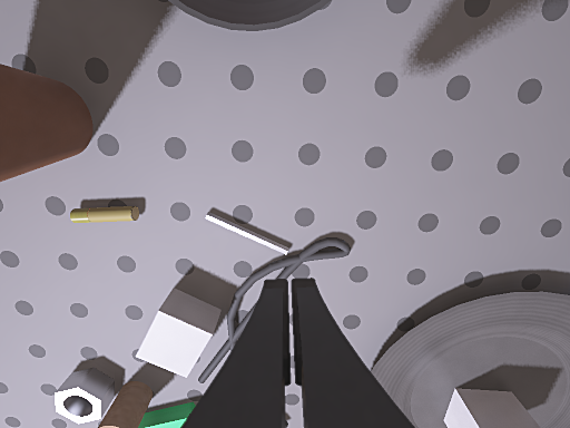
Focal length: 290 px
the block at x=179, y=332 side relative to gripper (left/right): left
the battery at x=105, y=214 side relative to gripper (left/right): left
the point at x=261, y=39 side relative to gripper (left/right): left
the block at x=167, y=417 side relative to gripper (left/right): left
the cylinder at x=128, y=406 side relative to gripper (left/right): left
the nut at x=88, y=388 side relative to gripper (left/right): left
